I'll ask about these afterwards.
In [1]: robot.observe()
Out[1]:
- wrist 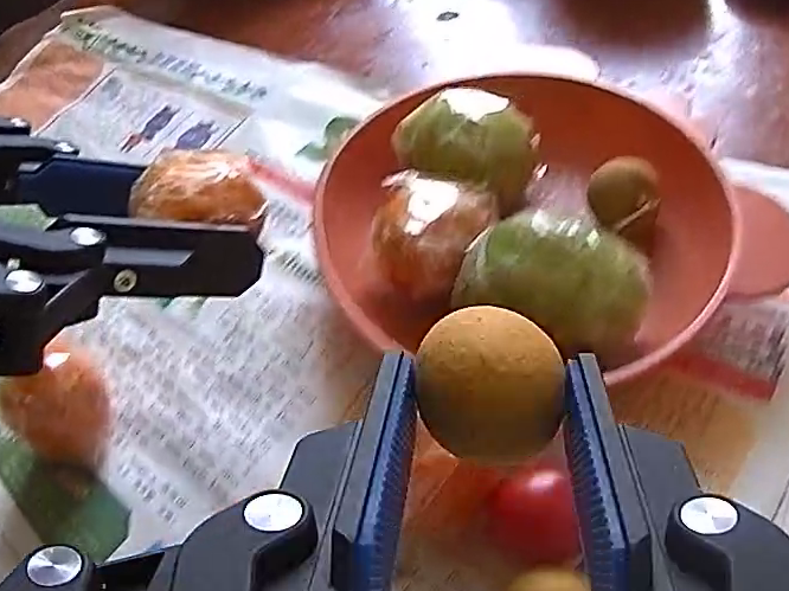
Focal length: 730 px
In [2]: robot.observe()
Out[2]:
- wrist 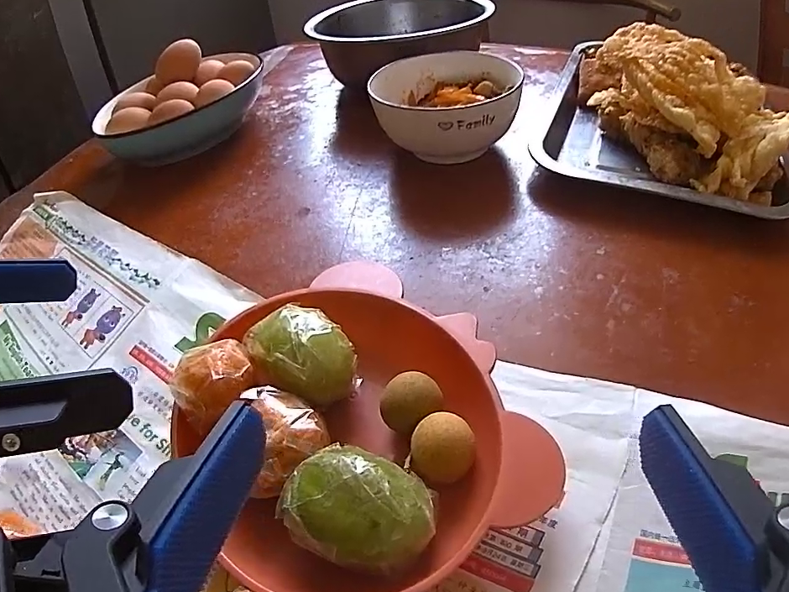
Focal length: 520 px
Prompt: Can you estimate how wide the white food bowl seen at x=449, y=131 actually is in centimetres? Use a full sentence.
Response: The width of the white food bowl seen at x=449, y=131 is 10.0 cm.

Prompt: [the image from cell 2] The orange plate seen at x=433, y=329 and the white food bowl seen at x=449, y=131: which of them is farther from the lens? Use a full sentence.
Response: Of the orange plate seen at x=433, y=329 and the white food bowl seen at x=449, y=131, the one farther from the camera is the white food bowl.

